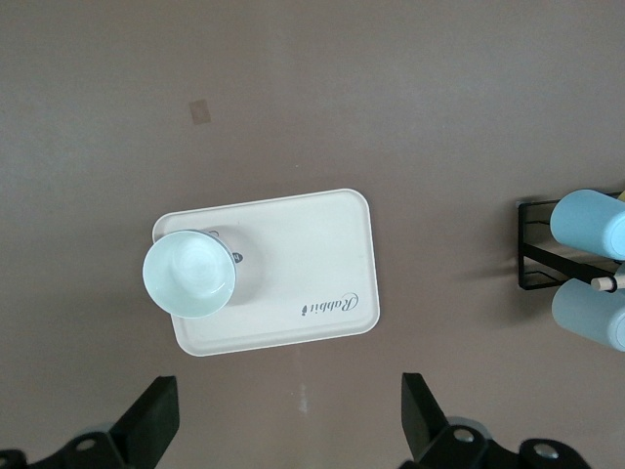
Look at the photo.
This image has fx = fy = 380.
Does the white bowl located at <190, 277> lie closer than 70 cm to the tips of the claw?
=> Yes
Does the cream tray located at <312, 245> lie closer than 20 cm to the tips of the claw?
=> No
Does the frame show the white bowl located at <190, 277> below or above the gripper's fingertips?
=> Above
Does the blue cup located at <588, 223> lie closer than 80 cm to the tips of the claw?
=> Yes
